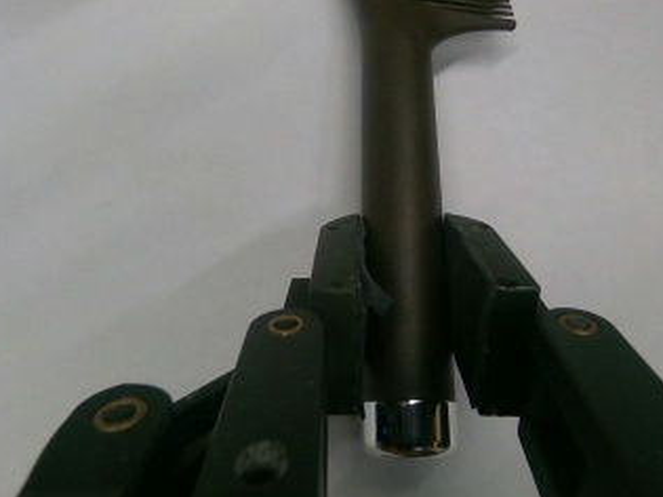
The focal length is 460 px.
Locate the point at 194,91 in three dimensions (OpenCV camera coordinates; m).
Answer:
(-0.039, -0.045, 0.132)

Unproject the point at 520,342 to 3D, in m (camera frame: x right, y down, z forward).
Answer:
(0.031, 0.015, 0.073)

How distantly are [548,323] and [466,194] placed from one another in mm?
64

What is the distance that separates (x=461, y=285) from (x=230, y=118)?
8.3 cm

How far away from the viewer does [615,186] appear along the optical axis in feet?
0.428

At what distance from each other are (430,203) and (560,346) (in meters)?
0.040

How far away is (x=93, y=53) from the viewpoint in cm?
13.4

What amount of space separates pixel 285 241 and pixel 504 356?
0.065m

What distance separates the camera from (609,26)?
0.486 feet

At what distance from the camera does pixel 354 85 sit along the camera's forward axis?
13.6cm

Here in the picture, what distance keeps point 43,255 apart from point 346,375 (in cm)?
8.6

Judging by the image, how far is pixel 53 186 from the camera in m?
0.122

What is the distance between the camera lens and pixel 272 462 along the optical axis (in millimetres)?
48

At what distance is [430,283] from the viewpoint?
0.286 ft

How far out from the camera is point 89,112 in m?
0.129

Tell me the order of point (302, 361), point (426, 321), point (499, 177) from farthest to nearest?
point (499, 177) → point (426, 321) → point (302, 361)

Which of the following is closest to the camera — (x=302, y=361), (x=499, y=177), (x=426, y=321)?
(x=302, y=361)

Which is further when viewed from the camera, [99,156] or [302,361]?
[99,156]

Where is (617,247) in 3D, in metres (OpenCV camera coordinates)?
(0.081, 0.000, 0.125)

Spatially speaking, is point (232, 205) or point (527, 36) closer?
point (232, 205)

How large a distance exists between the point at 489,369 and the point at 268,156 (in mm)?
82

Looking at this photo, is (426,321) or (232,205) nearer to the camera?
(426,321)

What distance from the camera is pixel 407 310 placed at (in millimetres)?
84
